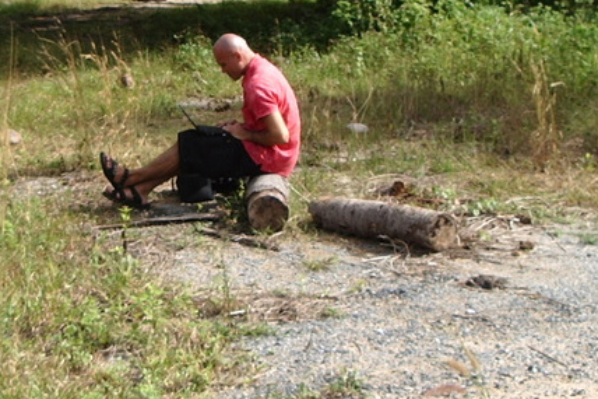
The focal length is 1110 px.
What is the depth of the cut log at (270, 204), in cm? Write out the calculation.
Opposite edges: (267, 174), (267, 233)
Real size ~ 36.2 cm
Size in the image = 233 - 174 = 59 px
Distance = focal length * real size / size in the image = 1110 * 36.2 / 59 = 681.1 cm
